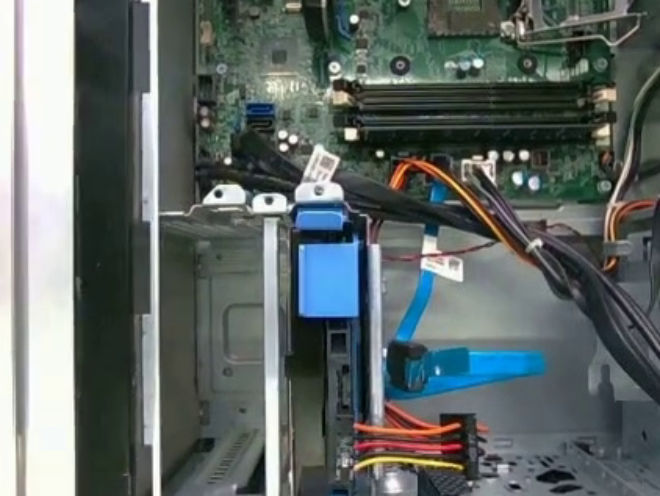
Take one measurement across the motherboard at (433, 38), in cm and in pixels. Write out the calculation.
True size ≈ 23.9 cm
Opposite edges: (199, 38), (610, 38)
Apparent size = 610 − 199 = 411 px
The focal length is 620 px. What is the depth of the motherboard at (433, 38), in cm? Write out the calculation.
Distance = focal length × true size / apparent size = 620 × 23.9 / 411 = 36.1 cm
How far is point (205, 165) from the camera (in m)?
0.338
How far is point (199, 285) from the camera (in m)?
0.378
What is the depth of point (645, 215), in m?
0.318
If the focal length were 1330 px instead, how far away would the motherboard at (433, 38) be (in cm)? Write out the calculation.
Distance = focal length × true size / apparent size = 1330 × 23.9 / 411 = 77.3 cm
